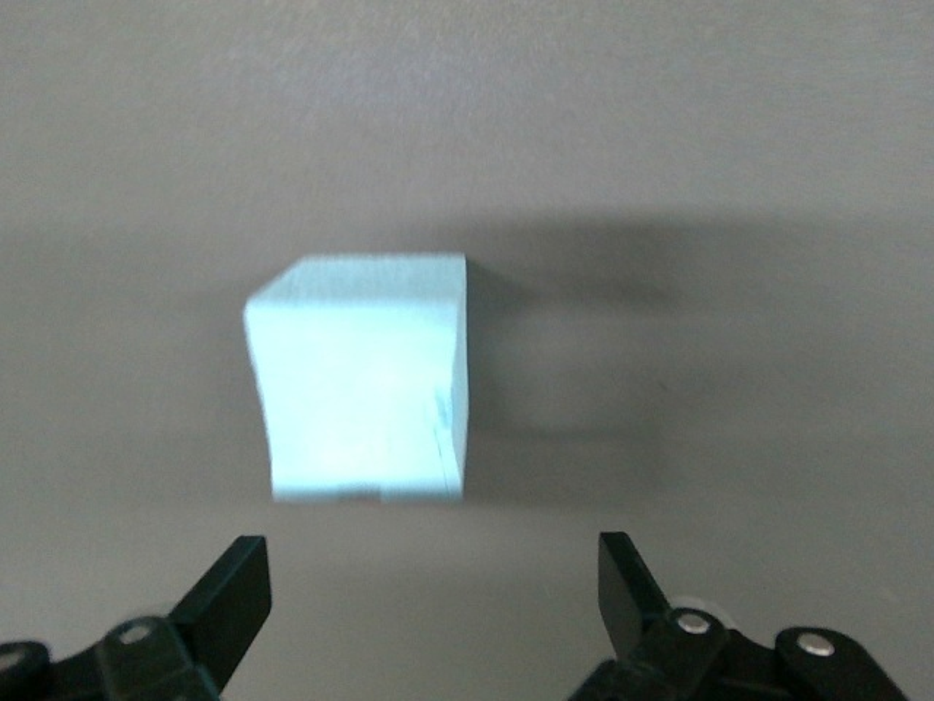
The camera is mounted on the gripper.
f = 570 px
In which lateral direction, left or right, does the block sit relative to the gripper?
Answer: Left, judging by the image.
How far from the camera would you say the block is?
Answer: 152 millimetres from the camera.
